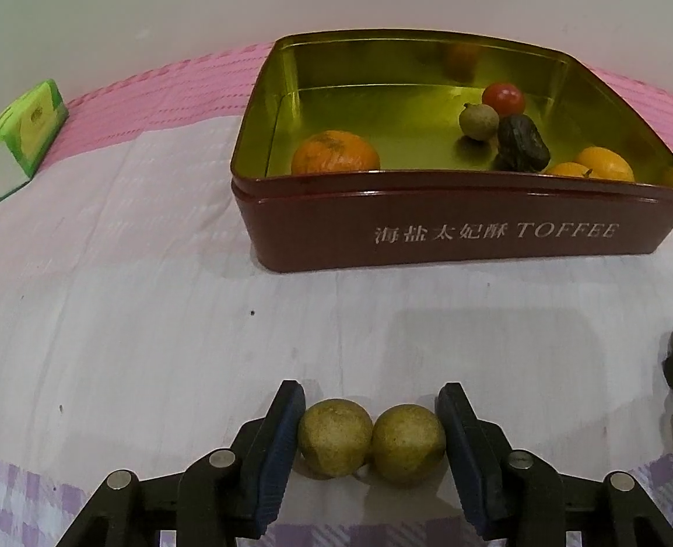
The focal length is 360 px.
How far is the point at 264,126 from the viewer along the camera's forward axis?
0.615 ft

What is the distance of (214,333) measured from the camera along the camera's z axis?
0.143 m

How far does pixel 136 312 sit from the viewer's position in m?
0.151

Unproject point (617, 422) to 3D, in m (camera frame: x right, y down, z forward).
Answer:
(0.115, 0.060, 0.105)

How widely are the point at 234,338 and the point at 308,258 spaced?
0.148 ft

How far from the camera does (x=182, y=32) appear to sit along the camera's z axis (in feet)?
1.008

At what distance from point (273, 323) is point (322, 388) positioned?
34mm

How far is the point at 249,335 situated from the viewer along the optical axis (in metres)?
0.141

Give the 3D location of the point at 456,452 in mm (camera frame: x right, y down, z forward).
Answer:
(31, 47, 83)

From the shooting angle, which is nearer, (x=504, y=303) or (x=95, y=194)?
(x=504, y=303)

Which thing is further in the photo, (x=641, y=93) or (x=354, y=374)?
(x=641, y=93)

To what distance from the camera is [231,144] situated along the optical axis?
0.722ft

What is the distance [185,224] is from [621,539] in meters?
0.211

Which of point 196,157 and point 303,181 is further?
point 196,157

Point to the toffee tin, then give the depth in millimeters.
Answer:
[456,241], 143 millimeters

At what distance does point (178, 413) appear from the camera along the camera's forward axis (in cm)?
12.4

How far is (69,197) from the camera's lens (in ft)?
0.700

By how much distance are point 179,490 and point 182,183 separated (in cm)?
18.3
